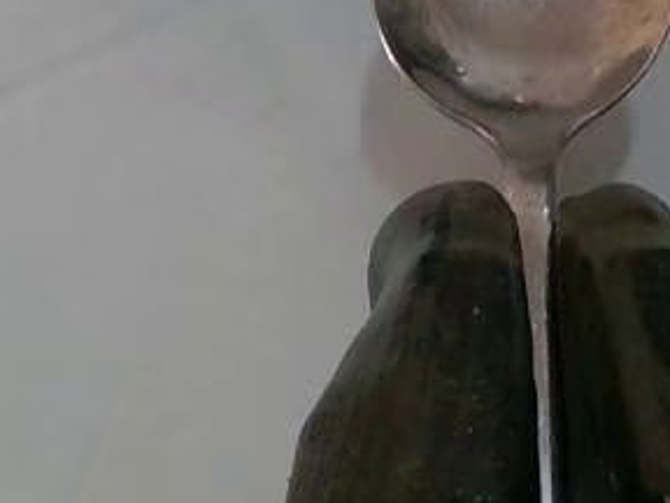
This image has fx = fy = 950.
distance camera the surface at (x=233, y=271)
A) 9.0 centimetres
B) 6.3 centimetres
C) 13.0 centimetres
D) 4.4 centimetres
C
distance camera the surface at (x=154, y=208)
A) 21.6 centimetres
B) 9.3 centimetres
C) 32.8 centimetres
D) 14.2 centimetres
D
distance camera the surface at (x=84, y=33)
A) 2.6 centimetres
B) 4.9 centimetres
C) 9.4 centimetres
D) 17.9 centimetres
D
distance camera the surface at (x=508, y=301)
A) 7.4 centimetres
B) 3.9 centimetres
A
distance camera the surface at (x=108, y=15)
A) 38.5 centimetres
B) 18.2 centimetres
B
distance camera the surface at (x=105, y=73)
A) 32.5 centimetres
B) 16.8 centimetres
B
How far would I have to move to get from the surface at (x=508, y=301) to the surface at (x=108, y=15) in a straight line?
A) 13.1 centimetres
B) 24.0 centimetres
A
